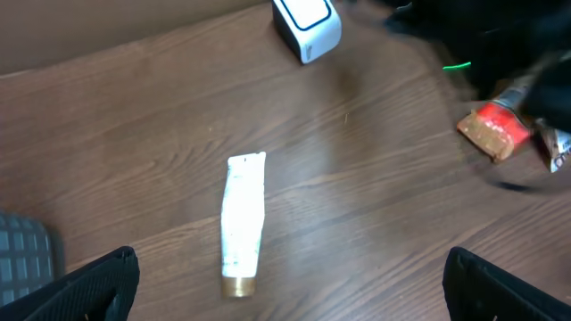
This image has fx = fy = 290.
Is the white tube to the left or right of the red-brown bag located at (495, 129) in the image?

left

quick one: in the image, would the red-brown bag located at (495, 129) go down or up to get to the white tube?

down

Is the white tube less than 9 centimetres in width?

yes

